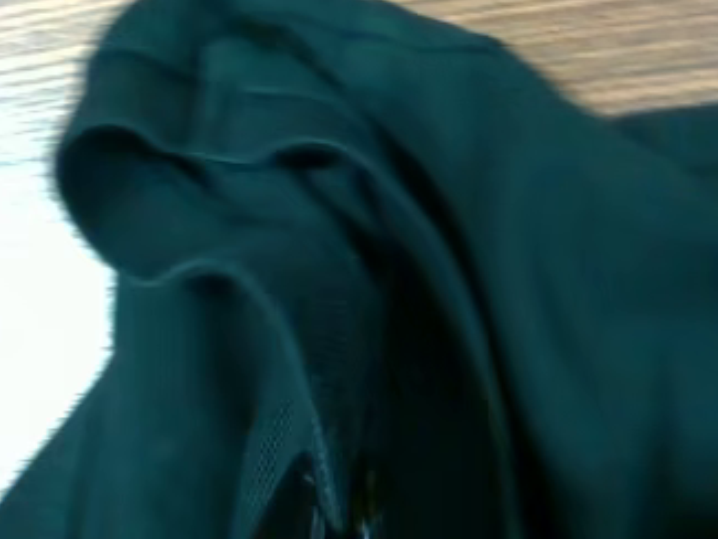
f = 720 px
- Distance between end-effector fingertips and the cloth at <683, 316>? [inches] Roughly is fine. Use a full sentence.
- The gap between the jaw tips and the cloth at <683, 316> is about 3 inches.
